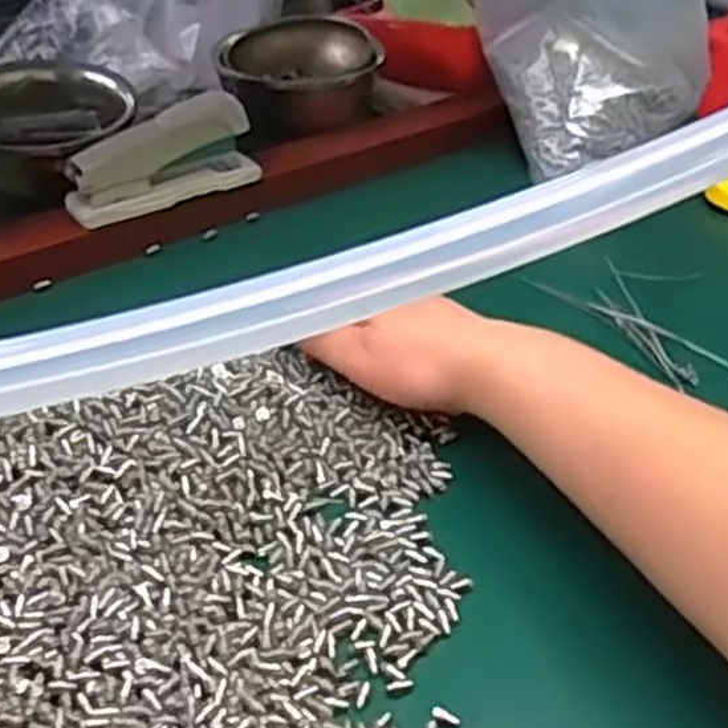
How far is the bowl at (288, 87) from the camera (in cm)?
70.2
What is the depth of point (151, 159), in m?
0.572
